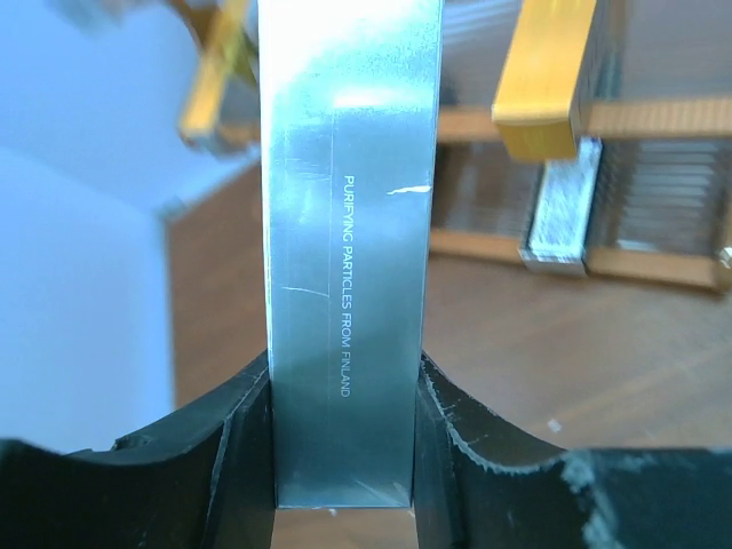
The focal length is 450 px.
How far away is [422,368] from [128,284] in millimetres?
670

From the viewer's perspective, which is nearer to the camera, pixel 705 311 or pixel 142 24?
pixel 705 311

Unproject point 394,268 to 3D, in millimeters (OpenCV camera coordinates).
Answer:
(5, -2, 104)

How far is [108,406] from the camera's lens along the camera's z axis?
555 mm

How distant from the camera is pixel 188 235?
0.699m

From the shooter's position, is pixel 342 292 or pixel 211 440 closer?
pixel 211 440

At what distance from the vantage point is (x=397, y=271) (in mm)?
104

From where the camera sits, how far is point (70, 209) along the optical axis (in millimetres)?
632

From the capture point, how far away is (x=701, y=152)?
0.363 m

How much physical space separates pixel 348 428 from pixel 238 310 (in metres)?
0.511

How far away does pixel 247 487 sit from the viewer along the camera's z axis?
3.51 inches

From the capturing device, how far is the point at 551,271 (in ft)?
1.241

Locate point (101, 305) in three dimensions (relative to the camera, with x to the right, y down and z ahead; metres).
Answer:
(-0.375, 0.038, 0.609)

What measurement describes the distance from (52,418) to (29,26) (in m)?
0.430

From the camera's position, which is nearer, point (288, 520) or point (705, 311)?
point (705, 311)

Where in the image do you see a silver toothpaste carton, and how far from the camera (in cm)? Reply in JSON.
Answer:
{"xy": [349, 229], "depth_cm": 10.1}

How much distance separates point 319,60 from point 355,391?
7.6 cm

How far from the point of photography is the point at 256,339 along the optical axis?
1.833 feet
